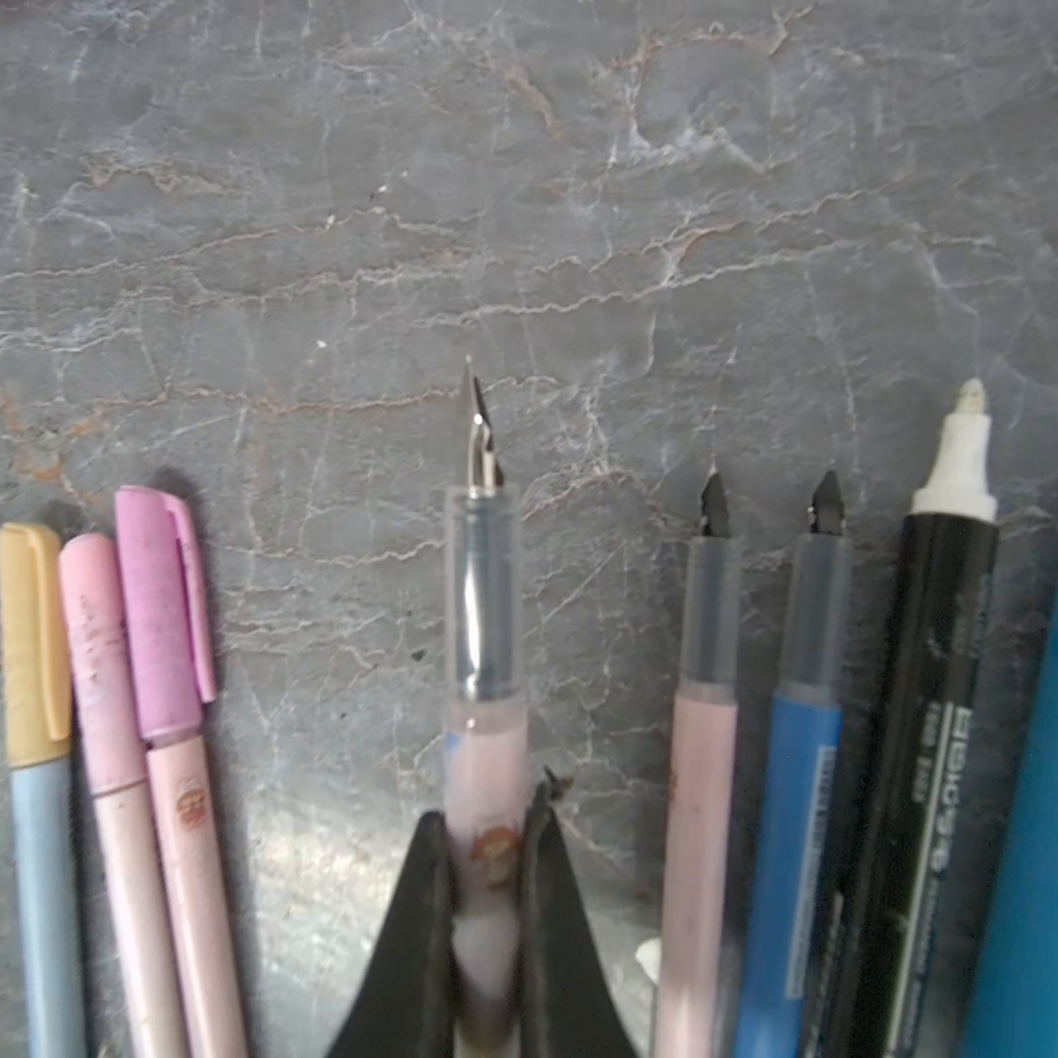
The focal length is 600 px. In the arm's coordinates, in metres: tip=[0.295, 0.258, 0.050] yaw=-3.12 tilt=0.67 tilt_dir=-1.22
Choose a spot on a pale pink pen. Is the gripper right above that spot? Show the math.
Pale pink pen: pixel (153, 519)
Going straight down, the gripper lands at: (520, 782)
Gap right in the image ≈ -0.088 m
Gap up in the image ≈ 0.057 m
Image right, in the arm's axes = (cos(yaw), sin(yaw)) = (cos(-3.12), sin(-3.12)) = (-1.000, -0.022)
Image up, in the arm's axes = (-sin(yaw), cos(yaw)) = (0.022, -1.000)
Move = gap right * image right + gap up * image up = -0.088 * (-1.000, -0.022) + 0.057 * (0.022, -1.000) = (0.089, -0.055) m
Target = tip + move = (0.295, 0.258) + (0.089, -0.055) = (0.384, 0.203) m
Length of the move = sqrt(0.089^2 + (-0.055)^2) = 0.105 m
Lined up (within 0.02 m)? 0.105 >= 0.02, so no
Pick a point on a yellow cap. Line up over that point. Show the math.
Yellow cap: pixel (30, 597)
Going straight down, the gripper lands at: (520, 782)
Gap right in the image ≈ -0.121 m
Gap up in the image ≈ 0.039 m
Image right, in the arm's axes = (cos(yaw), sin(yaw)) = (cos(-3.12), sin(-3.12)) = (-1.000, -0.022)
Image up, in the arm's axes = (-sin(yaw), cos(yaw)) = (0.022, -1.000)
Move = gap right * image right + gap up * image up = -0.121 * (-1.000, -0.022) + 0.039 * (0.022, -1.000) = (0.122, -0.036) m
Target = tip + move = (0.295, 0.258) + (0.122, -0.036) = (0.417, 0.222) m
Length of the move = sqrt(0.122^2 + (-0.036)^2) = 0.127 m
Lined up already (within 0.02 m)? 0.127 >= 0.02, so no
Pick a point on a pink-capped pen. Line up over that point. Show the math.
Pink-capped pen: pixel (94, 614)
Going straight down, the gripper lands at: (520, 782)
Gap right in the image ≈ -0.101 m
Gap up in the image ≈ 0.035 m
Image right, in the arm's axes = (cos(yaw), sin(yaw)) = (cos(-3.12), sin(-3.12)) = (-1.000, -0.022)
Image up, in the arm's axes = (-sin(yaw), cos(yaw)) = (0.022, -1.000)
Move = gap right * image right + gap up * image up = -0.101 * (-1.000, -0.022) + 0.035 * (0.022, -1.000) = (0.102, -0.033) m
Target = tip + move = (0.295, 0.258) + (0.102, -0.033) = (0.397, 0.225) m
Length of the move = sqrt(0.102^2 + (-0.033)^2) = 0.107 m
Lined up already (within 0.02 m)? 0.107 >= 0.02, so no
